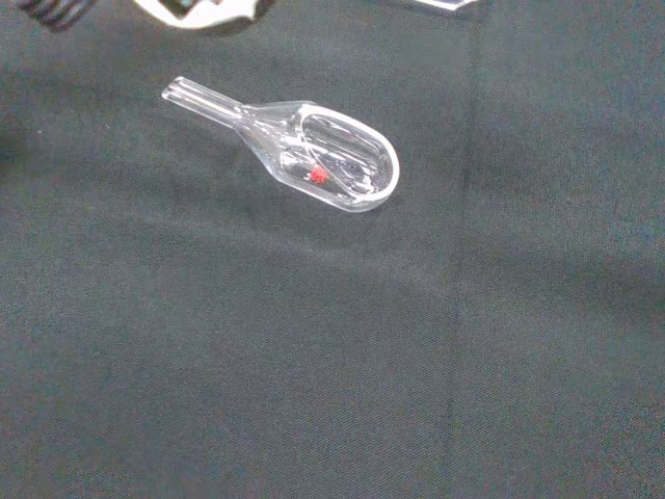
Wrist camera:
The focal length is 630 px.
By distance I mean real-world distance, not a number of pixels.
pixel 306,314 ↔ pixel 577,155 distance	153 mm
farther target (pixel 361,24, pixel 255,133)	Pixel 361,24
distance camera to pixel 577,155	302 mm
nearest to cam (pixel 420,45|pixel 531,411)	Pixel 531,411
